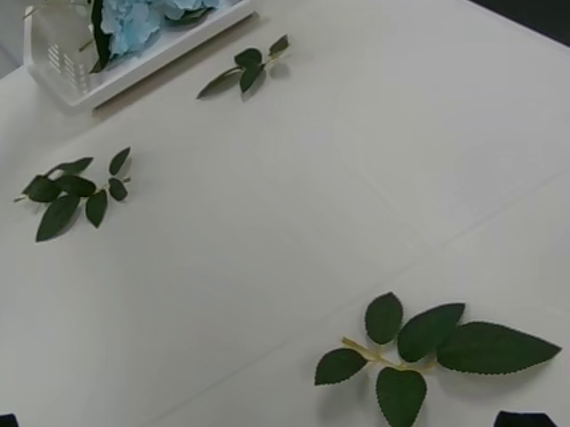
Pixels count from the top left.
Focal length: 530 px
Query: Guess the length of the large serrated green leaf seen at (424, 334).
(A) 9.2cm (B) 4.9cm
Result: B
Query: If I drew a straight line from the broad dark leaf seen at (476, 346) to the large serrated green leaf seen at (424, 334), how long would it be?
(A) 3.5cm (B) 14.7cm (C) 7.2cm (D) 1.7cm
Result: A
